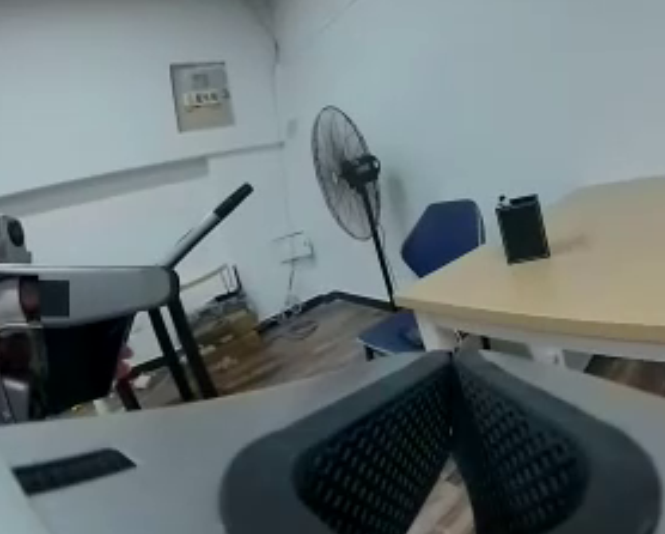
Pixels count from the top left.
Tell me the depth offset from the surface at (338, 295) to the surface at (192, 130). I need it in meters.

-0.53

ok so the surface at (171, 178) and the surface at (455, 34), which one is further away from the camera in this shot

surface at (171, 178)

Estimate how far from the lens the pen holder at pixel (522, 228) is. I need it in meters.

0.62

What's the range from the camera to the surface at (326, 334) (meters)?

2.69

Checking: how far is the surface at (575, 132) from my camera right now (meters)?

1.07

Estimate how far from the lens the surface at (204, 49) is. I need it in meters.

2.66

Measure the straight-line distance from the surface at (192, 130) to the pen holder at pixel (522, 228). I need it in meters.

2.73

